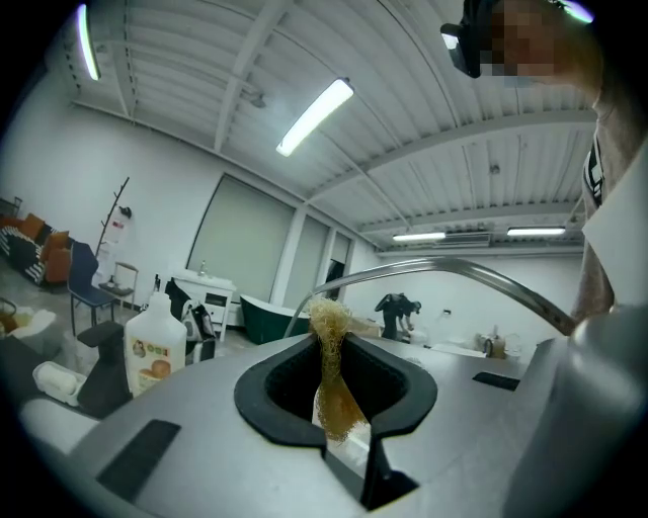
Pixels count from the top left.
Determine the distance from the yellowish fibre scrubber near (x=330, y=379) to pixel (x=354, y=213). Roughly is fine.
3.8 m.
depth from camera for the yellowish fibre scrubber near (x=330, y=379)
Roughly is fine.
0.1 m.
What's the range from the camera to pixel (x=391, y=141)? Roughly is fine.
1.6 m.
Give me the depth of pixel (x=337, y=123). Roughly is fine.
1.5 m.
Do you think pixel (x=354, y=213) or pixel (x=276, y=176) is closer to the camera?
Pixel (x=276, y=176).
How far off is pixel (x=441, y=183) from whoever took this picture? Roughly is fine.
2.0 m.
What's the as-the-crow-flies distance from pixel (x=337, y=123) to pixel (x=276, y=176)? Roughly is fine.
1.6 m.
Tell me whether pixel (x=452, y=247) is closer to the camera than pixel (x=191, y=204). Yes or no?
No.
